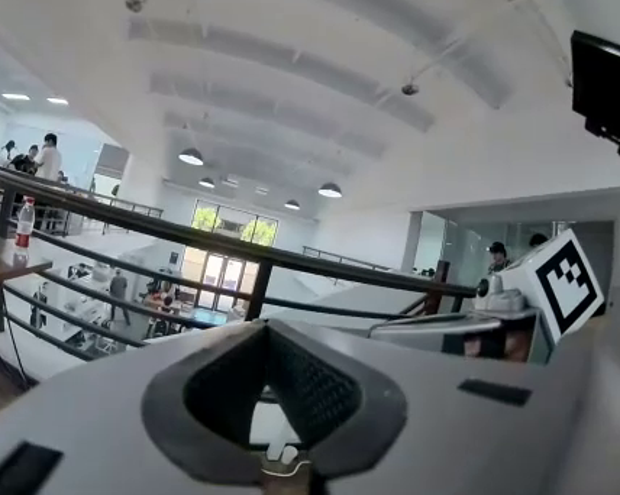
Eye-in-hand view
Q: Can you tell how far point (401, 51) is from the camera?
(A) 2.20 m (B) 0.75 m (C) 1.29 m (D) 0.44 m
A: (A)
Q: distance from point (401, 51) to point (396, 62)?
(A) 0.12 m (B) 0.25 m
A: (B)
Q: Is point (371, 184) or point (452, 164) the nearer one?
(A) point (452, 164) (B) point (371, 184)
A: (A)
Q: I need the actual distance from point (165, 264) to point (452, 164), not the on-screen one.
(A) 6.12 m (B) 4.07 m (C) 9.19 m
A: (C)
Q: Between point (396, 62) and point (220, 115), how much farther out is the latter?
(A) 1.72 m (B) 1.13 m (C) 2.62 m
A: (A)
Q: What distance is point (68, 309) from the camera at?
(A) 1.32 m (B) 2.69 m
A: (B)
